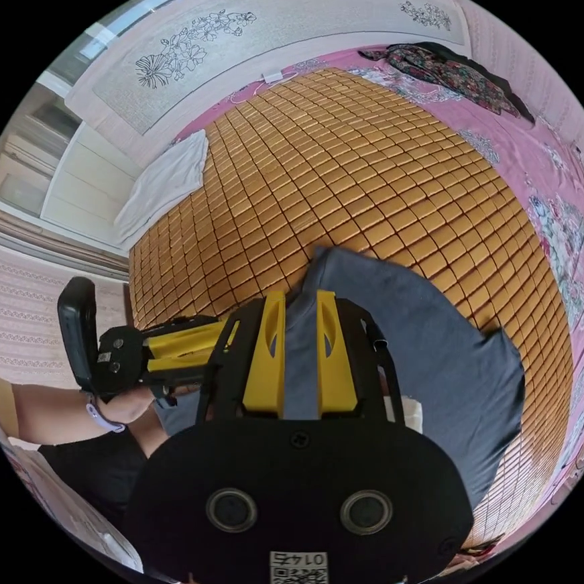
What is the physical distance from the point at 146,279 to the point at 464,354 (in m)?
0.58

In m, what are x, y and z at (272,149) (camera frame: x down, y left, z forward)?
(-0.273, 0.040, 0.299)

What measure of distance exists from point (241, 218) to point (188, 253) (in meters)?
0.12

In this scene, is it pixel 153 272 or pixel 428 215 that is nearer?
pixel 428 215

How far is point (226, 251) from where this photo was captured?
283mm

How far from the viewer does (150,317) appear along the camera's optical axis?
32.7 cm

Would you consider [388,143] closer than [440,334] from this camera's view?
No

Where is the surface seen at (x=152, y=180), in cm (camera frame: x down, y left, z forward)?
(-29.5, 37.5, 36.7)

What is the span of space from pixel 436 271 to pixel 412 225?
0.221 ft

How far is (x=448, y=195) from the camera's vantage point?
0.19 meters

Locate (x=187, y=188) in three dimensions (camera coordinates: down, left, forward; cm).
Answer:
(-21.4, 21.9, 32.1)

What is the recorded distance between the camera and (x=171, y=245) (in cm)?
33.7

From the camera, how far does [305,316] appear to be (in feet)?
0.76

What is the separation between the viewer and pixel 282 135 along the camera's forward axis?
0.979 ft

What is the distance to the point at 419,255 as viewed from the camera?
19.7 centimetres

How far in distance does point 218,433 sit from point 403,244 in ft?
0.83

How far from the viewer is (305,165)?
0.27m

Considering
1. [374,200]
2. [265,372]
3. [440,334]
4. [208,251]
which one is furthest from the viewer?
[208,251]

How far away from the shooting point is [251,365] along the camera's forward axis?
72mm

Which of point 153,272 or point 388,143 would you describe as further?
point 153,272

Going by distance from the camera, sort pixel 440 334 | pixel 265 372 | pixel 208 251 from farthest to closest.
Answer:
pixel 208 251 > pixel 440 334 > pixel 265 372

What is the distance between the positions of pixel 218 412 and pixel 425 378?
228 mm

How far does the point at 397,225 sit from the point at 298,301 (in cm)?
16.3
